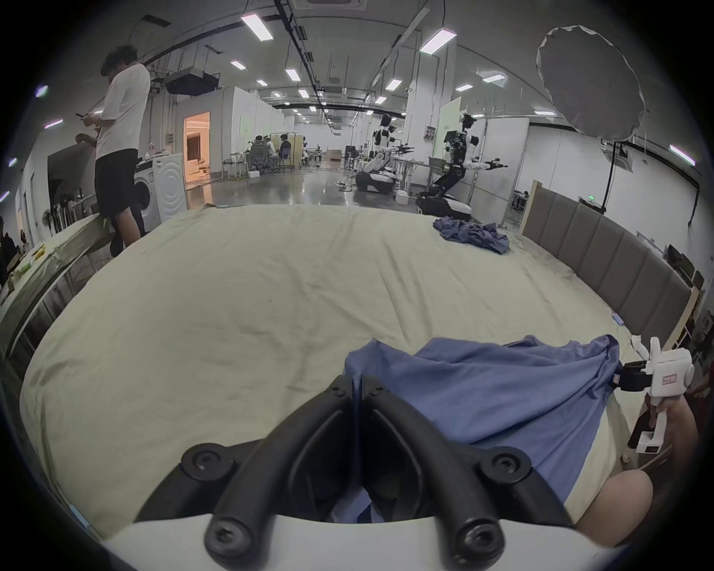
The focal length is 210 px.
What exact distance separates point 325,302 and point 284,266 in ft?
0.485

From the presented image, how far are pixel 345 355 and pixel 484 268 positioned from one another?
0.503 meters

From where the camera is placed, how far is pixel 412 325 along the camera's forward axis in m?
0.326

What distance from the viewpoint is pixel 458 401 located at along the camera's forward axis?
18.8 cm

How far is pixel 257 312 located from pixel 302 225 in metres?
0.422

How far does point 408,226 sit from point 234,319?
0.671m

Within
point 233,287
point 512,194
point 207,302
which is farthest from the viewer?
point 512,194

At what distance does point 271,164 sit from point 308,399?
692.4 cm

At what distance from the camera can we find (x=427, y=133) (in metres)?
4.689

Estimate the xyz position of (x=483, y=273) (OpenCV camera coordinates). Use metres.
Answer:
(0.353, -0.036, 0.522)

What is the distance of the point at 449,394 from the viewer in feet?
0.644

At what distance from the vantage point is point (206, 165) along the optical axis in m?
4.881

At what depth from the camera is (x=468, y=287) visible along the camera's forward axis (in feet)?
1.463

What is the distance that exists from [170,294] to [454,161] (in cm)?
300.0

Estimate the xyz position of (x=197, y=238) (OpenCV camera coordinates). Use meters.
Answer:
(-0.495, -0.148, 0.522)

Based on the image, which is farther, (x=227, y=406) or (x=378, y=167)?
(x=378, y=167)

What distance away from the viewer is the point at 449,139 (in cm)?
208.2

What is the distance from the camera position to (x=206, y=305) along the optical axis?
0.304m

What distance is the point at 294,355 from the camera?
25.5 cm

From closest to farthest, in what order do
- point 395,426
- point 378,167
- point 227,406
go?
point 395,426, point 227,406, point 378,167

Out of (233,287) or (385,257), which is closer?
(233,287)

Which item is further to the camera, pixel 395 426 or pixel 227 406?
pixel 227 406

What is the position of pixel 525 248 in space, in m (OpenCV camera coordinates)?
(0.846, -0.193, 0.832)
